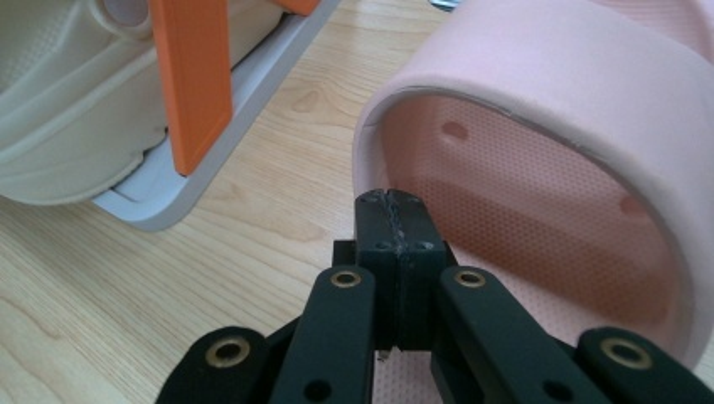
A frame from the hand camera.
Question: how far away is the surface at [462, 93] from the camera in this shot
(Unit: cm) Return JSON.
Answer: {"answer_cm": 7.5}

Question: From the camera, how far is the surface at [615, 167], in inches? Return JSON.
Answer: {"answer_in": 2.5}

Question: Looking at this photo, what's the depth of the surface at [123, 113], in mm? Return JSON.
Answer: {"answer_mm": 160}

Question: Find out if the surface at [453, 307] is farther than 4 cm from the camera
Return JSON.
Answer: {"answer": true}

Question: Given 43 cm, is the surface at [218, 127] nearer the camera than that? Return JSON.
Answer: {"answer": true}

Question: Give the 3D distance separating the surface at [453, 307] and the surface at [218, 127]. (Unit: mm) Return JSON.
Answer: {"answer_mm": 146}

